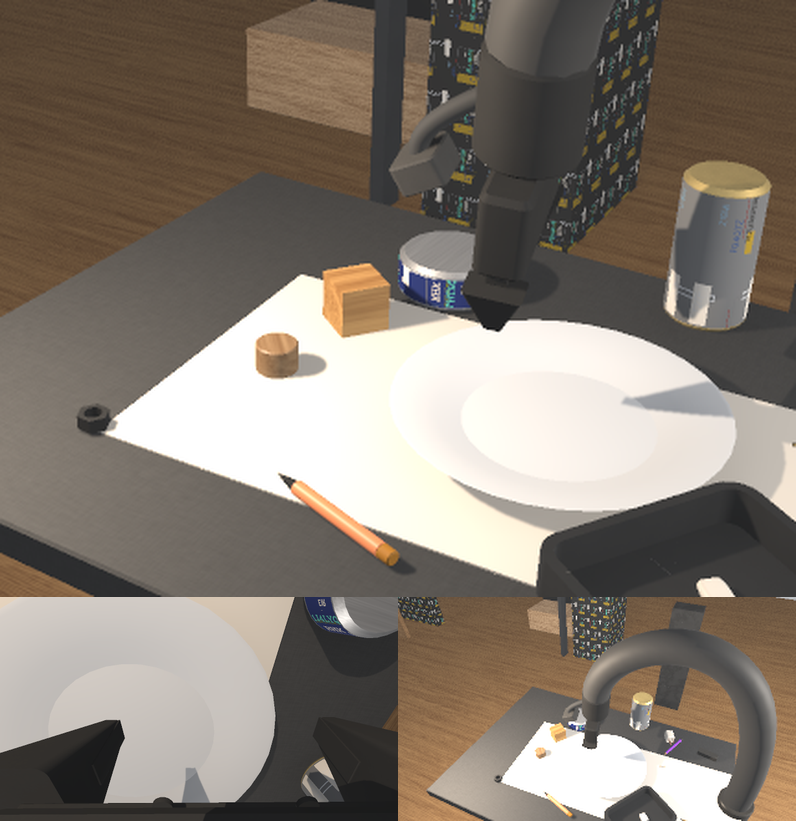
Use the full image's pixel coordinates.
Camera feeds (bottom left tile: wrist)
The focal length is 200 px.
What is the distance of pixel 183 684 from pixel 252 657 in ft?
0.180

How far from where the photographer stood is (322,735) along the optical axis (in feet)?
0.296

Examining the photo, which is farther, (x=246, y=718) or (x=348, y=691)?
(x=348, y=691)

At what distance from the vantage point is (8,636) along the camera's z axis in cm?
11.6

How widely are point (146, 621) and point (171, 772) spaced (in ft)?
0.446

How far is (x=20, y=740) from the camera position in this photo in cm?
15.3

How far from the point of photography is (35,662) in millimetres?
129

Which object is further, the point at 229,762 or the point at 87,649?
the point at 229,762

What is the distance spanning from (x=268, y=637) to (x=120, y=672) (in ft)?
0.375

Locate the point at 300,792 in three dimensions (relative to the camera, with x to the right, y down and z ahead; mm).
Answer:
(128, 105, 258)

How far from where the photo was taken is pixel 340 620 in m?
0.130

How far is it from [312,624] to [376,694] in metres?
0.111

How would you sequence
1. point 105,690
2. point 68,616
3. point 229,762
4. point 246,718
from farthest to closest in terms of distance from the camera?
1. point 229,762
2. point 246,718
3. point 105,690
4. point 68,616

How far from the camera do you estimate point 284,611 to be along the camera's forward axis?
15.2 cm

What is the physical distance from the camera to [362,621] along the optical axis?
0.423 feet

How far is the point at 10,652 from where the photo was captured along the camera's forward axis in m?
0.121

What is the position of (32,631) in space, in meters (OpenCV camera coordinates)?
(-0.096, -0.045, 0.118)
